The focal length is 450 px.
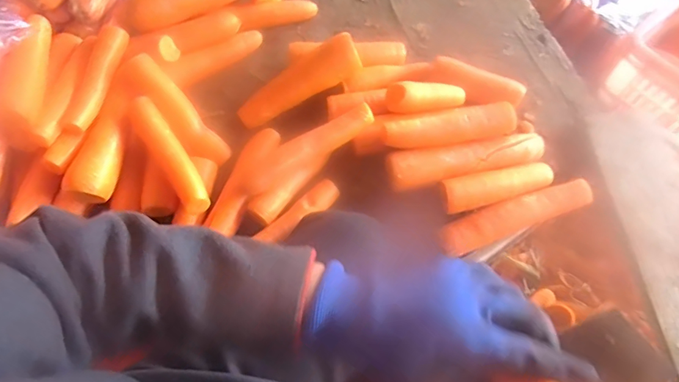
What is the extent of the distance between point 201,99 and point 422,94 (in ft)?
1.072

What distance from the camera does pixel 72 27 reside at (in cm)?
67.8

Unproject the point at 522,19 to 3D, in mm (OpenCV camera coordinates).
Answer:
(300, -281, 742)

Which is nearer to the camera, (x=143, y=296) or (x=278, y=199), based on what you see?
(x=143, y=296)

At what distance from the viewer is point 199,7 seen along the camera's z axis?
0.689m

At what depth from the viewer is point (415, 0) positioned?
0.773 meters

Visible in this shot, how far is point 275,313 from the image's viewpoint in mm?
276

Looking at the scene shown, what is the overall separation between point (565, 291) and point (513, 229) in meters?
0.142

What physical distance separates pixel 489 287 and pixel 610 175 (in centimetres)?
44.2

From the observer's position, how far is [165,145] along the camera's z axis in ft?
1.883

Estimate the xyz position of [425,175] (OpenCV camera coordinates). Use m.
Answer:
(0.111, -0.020, 0.589)

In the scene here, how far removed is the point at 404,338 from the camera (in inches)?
9.99

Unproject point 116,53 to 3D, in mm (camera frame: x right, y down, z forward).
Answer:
(-310, -191, 632)

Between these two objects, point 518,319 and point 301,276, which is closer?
point 518,319

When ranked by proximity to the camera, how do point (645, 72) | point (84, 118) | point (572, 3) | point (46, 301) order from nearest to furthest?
point (46, 301), point (84, 118), point (645, 72), point (572, 3)

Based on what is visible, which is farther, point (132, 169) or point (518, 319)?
point (132, 169)

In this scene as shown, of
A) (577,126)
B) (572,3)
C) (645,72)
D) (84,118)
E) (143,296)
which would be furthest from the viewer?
(572,3)

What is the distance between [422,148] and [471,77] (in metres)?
0.147

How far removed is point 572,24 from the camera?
84.5 cm

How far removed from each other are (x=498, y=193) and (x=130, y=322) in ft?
1.494

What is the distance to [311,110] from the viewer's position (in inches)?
26.14

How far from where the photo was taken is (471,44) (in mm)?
733

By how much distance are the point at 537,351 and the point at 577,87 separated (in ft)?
1.817
